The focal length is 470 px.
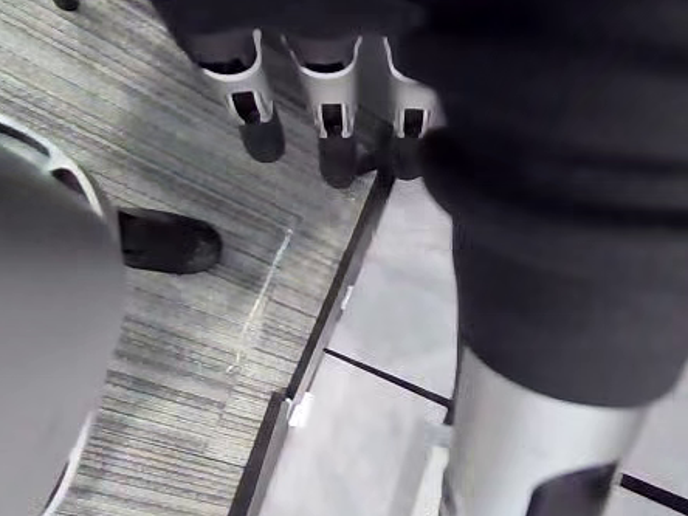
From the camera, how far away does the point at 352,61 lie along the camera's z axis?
0.138 meters

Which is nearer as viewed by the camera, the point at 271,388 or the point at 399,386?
the point at 399,386

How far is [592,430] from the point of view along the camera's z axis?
7.0cm

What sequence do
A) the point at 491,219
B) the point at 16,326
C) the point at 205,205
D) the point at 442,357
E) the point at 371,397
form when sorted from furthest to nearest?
1. the point at 205,205
2. the point at 371,397
3. the point at 442,357
4. the point at 16,326
5. the point at 491,219

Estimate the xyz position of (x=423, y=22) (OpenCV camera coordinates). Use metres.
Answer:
(0.011, -0.033, 0.063)

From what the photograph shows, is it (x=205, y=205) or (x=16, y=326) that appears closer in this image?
(x=16, y=326)

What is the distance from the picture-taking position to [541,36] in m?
0.051

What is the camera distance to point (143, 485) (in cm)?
59.3

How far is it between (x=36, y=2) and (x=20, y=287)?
1.902 ft

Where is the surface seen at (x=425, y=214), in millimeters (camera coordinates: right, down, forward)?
(96, -50, 540)

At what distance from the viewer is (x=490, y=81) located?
2.24 inches

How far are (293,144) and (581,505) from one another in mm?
595

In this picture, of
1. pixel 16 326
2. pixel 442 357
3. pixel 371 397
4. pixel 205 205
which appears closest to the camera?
pixel 16 326

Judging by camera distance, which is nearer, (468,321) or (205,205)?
(468,321)

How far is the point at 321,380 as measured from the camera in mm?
627

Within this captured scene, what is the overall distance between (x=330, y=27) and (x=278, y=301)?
0.573 meters

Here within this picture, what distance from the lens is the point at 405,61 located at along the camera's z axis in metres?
0.067

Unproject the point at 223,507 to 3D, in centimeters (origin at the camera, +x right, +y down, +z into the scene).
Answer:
(-14.9, 31.6, 62.5)

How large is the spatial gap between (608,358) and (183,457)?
631 mm

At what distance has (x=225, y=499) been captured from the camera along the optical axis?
62.6 cm

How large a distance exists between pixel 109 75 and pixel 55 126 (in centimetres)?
8.1

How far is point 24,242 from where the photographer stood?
100 millimetres

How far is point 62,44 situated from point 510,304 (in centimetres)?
62.4
